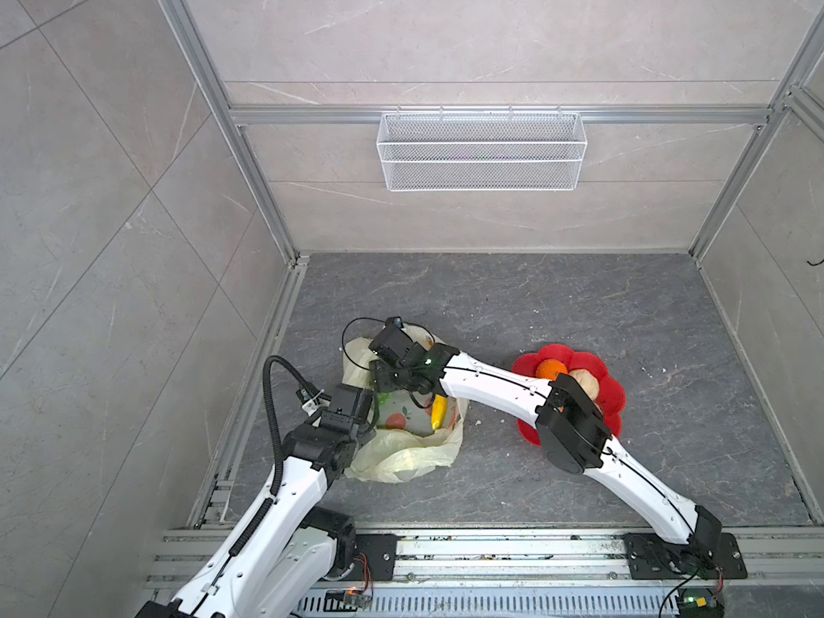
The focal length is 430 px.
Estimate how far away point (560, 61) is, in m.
0.85
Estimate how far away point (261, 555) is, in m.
0.46
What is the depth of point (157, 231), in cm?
75.0
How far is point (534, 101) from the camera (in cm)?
92.5
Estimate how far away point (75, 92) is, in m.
0.60
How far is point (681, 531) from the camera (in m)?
0.64
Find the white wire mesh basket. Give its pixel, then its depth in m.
(414, 157), 0.952 m
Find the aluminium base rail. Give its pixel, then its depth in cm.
(424, 558), 76.3 cm
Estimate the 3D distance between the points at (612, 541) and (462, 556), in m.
0.27
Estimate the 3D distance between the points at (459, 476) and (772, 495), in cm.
60.5
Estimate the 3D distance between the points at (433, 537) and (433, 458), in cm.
20.8
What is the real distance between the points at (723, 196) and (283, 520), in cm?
116.9
